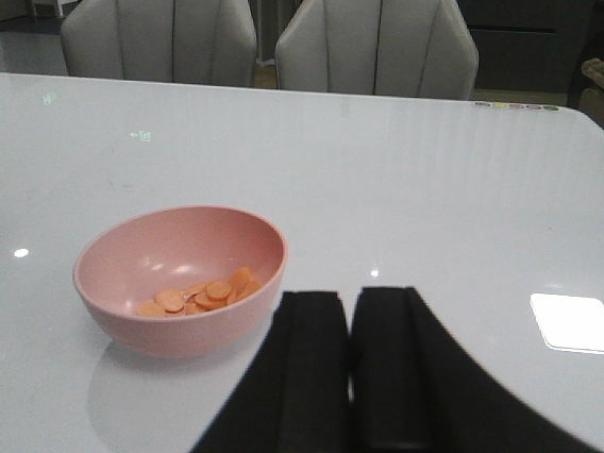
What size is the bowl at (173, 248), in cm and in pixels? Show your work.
Real span ≈ 12.2 cm
Opposite edges: (74, 282), (280, 282)
Span in the image = 280 − 74 = 206 px
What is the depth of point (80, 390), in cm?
32.0
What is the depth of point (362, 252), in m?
0.47
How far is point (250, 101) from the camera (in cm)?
85.3
